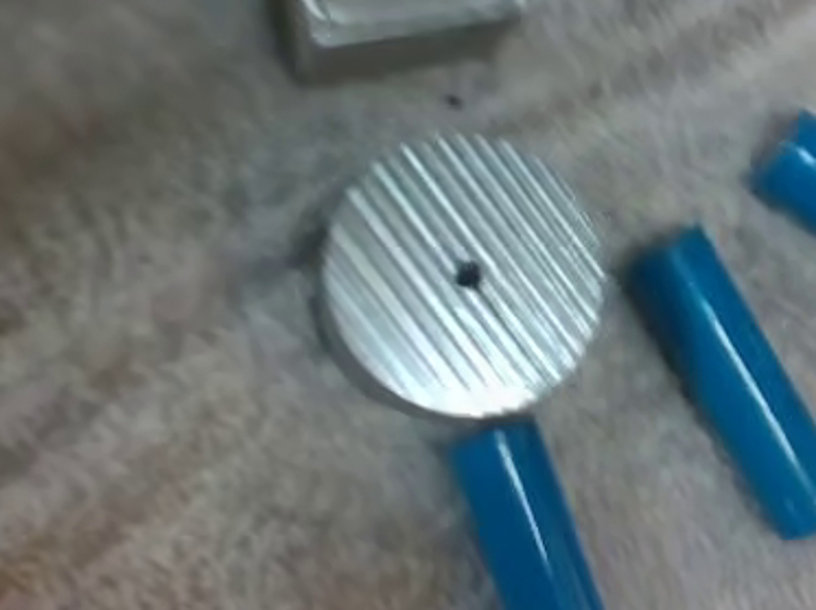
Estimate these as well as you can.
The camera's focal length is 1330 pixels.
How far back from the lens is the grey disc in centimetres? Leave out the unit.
23.2
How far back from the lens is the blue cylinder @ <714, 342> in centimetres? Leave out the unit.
25.8
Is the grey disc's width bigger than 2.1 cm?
yes
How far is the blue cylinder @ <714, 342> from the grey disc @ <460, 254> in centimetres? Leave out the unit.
5.5
